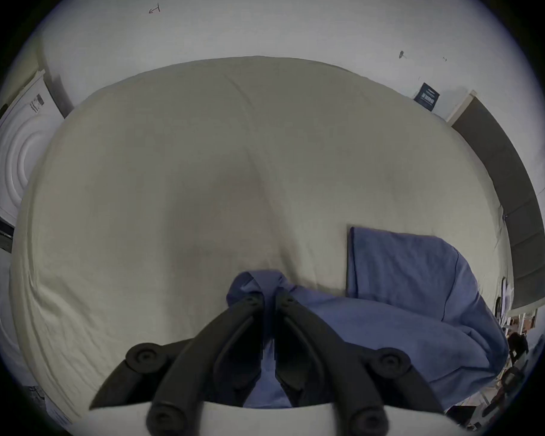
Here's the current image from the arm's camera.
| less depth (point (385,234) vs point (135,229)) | Point (135,229). |
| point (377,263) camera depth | 16.6 cm. |
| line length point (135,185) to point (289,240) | 20.1 cm. |
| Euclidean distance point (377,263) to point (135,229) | 27.5 cm. |
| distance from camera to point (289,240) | 16.4 cm. |
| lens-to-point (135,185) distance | 16.7 cm. |
